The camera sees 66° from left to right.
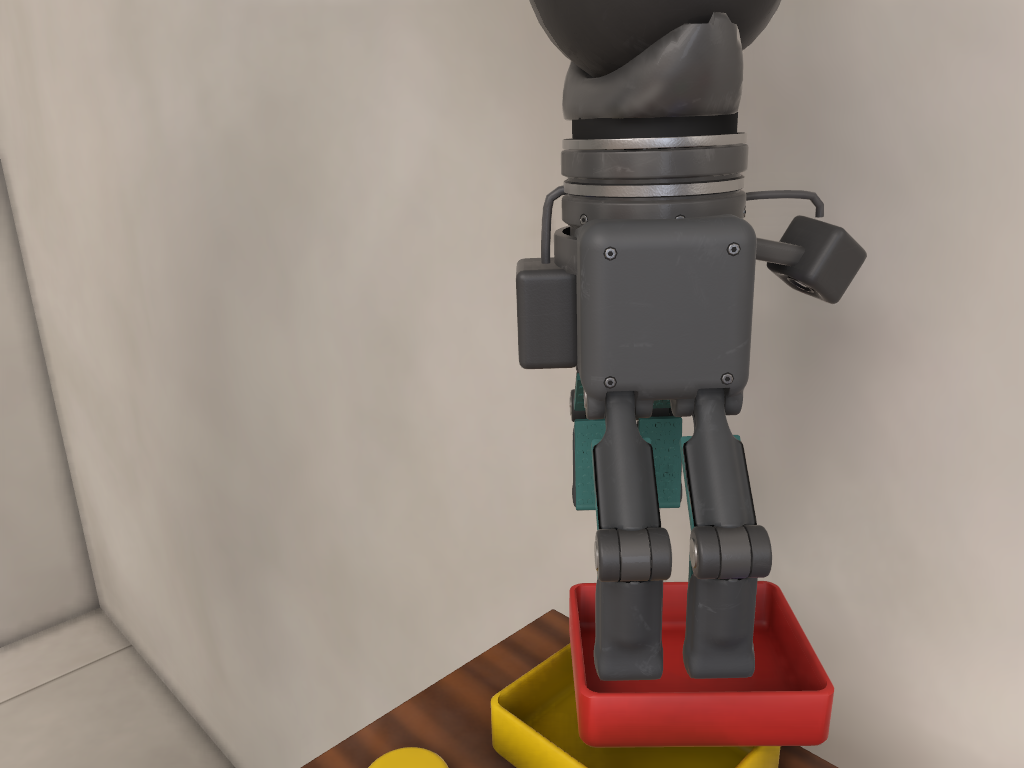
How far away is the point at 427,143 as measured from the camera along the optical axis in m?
0.608

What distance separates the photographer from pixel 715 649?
256 mm

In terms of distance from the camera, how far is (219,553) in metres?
1.167

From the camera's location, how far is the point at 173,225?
99.6cm

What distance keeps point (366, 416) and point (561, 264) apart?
1.728ft

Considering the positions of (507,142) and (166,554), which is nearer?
(507,142)

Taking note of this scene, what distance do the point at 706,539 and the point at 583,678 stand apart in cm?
10.4

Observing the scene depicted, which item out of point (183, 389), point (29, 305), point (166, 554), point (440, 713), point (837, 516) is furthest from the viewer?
point (29, 305)

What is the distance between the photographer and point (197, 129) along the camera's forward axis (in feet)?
2.899

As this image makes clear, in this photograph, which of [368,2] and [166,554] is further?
[166,554]

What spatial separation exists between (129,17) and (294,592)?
72.7 centimetres

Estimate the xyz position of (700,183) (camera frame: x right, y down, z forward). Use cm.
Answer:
(5.9, -6.3, 24.9)

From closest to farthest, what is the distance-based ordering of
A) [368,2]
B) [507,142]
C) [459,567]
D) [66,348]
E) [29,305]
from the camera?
1. [507,142]
2. [368,2]
3. [459,567]
4. [66,348]
5. [29,305]

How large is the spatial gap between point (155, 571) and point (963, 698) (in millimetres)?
1363

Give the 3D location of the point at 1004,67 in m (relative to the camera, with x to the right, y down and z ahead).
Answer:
(0.207, -0.133, 0.332)

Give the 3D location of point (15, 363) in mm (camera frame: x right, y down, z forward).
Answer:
(-1010, -42, 1605)

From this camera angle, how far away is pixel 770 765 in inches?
12.53

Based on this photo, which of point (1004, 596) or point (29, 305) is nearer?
point (1004, 596)

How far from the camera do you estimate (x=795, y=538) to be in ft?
1.506

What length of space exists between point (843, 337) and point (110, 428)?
1.352 meters

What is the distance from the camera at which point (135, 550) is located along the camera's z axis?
149.6 centimetres

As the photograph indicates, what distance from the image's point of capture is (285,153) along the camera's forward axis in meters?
0.761

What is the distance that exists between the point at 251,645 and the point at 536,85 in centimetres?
95.8
